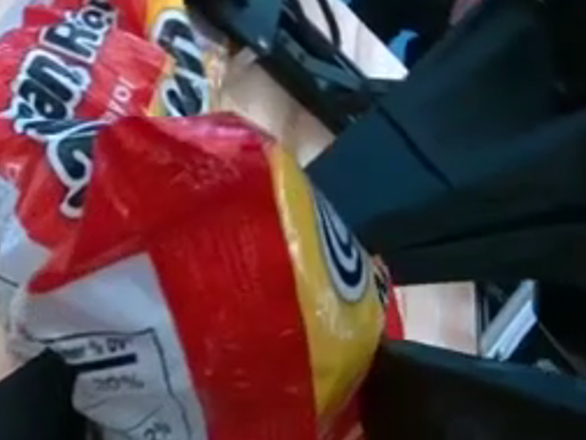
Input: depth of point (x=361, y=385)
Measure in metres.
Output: I'd say 0.101 m.
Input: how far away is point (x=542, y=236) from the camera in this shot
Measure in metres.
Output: The depth is 0.145 m.
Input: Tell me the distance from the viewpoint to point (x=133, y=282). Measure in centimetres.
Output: 8.5 cm, roughly.
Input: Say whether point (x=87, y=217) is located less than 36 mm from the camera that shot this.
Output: No.
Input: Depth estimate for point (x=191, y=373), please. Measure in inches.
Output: It's 3.5 in away.
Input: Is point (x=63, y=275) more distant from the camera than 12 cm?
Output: No.
